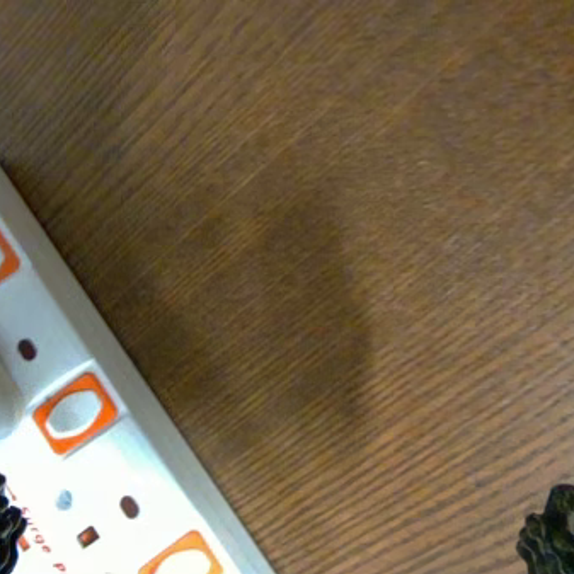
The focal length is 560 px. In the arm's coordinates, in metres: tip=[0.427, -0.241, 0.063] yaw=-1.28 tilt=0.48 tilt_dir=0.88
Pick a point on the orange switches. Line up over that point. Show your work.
Orange switches: at (74, 414)
Where the gripper would land: (345, 418)
Gap right in the image ≈ -0.074 m
Gap up in the image ≈ 0.001 m
Image right, in the arm's axes = (cos(yaw), sin(yaw)) = (cos(-1.28), sin(-1.28)) = (0.287, -0.958)
Image up, in the arm's axes = (-sin(yaw), cos(yaw)) = (0.958, 0.287)
Move = gap right × image right + gap up × image up = -0.074 × (0.287, -0.958) + 0.001 × (0.958, 0.287) = (-0.020, 0.071) m
Goal = tip + move = (0.427, -0.241) + (-0.020, 0.071) = (0.407, -0.170) m
Length of the move = √((-0.020)² + 0.071²) = 0.074 m
Lined up already (within 0.02 m)? 0.074 ≥ 0.02, so no
